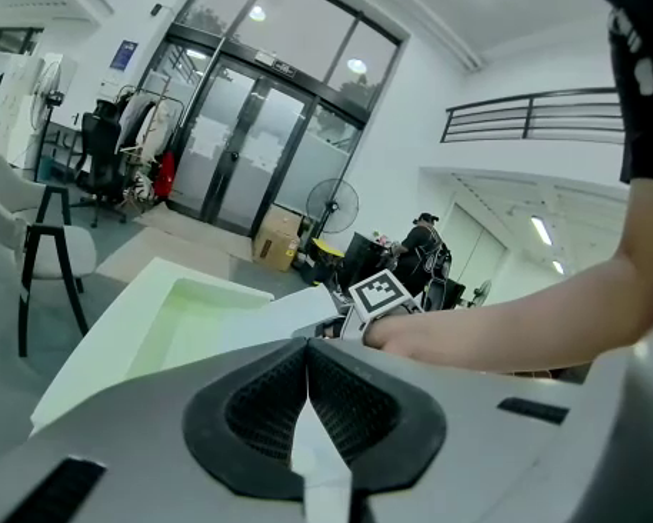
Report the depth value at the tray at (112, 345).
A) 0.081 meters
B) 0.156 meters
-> B)
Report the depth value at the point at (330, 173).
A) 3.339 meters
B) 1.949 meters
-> A)
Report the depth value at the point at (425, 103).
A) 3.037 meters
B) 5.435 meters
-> A)
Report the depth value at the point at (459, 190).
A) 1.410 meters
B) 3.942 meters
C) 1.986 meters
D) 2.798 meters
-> B)
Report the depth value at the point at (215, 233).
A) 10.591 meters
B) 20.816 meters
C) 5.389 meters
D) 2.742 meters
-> D)
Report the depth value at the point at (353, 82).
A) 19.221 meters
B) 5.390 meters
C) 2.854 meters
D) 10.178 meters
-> C)
